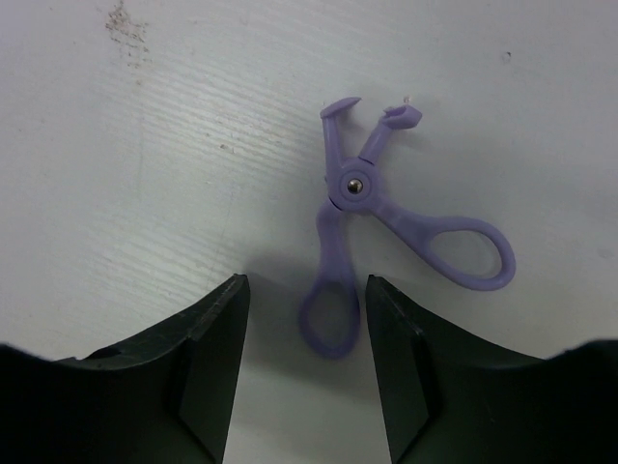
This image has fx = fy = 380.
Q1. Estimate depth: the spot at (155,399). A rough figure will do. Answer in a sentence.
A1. From the viewpoint of this photo, the spot at (155,399) is 0.06 m away.

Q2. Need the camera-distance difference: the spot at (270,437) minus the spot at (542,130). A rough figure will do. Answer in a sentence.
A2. Subtracting the depth of the spot at (542,130) from that of the spot at (270,437) gives 0.02 m.

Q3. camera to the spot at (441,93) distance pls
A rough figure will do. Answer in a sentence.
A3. The distance between the lens and the spot at (441,93) is 0.14 m.

